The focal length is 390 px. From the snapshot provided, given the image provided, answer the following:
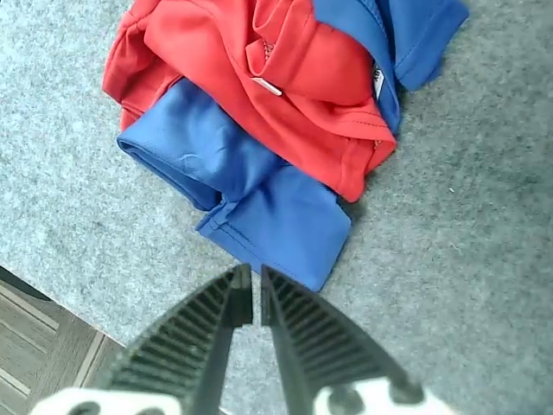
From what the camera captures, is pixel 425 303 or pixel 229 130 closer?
pixel 229 130

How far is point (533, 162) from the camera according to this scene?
0.240 metres

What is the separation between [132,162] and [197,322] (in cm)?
23.0

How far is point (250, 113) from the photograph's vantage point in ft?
0.755

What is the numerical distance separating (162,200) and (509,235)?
23.9 centimetres

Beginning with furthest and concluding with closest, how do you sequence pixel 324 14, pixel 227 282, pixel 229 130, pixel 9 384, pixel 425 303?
pixel 9 384 > pixel 425 303 > pixel 229 130 > pixel 324 14 > pixel 227 282

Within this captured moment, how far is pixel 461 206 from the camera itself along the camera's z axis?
0.250m

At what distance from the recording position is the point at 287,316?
10.5 cm

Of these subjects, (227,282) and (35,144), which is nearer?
(227,282)

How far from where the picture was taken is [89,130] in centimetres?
30.9

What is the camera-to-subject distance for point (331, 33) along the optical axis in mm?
211

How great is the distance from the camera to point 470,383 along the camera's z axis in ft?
0.823

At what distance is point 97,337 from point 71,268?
92.1cm

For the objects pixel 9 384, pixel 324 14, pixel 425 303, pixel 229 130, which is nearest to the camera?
pixel 324 14

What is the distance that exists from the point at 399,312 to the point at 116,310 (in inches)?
8.49

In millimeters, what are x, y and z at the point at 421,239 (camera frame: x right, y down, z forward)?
(96, 21, 257)

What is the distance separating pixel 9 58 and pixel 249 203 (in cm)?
24.1

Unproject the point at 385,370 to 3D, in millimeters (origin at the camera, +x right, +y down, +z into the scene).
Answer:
(23, 34, 83)

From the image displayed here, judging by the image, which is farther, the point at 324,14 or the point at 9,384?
the point at 9,384

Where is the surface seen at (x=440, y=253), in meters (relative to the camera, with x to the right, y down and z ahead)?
(0.107, 0.029, 0.254)

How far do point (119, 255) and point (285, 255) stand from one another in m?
0.135

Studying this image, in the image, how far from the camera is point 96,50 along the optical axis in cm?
30.4

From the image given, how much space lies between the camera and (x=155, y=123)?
21.9cm
